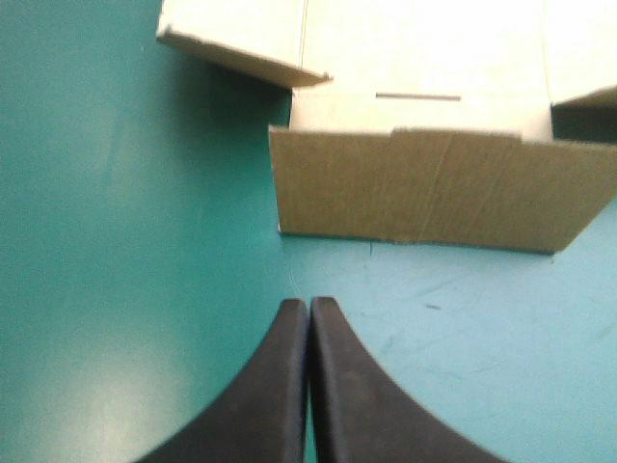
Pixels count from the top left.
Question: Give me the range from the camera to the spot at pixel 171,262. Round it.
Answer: About 31cm

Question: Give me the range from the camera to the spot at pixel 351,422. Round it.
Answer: About 7cm

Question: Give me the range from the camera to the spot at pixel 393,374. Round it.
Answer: About 28cm

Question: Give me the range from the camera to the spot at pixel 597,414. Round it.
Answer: About 27cm

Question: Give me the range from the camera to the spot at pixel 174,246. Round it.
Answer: About 31cm

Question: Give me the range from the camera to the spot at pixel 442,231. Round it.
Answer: About 29cm

